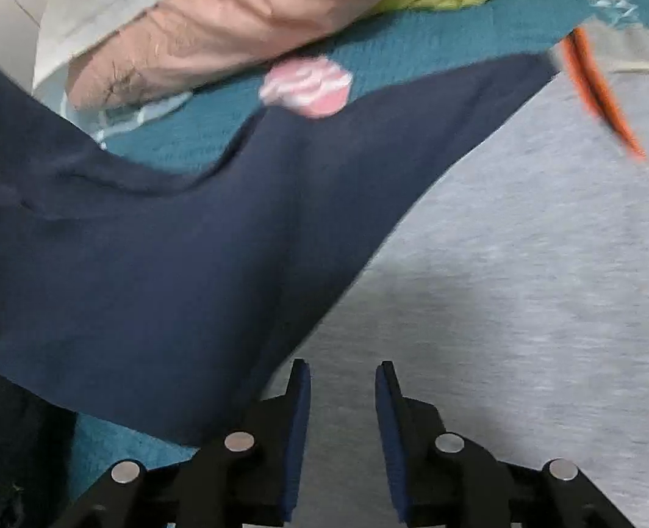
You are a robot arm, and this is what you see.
- Less than 3 inches between the lens and point (473, 511)? Reply YES or NO.
- YES.
- What depth would a depth sensor at the camera report for point (125, 488)?
- About 2.3 inches.
- whether point (407, 235) is farther from the viewer than point (110, 73)
Reply YES or NO.
- NO.
- How far does point (156, 76) lie from the point of view of this shot?
- About 13.0 inches.
- How far from the camera would you say point (263, 514) is?
- About 2.4 inches.
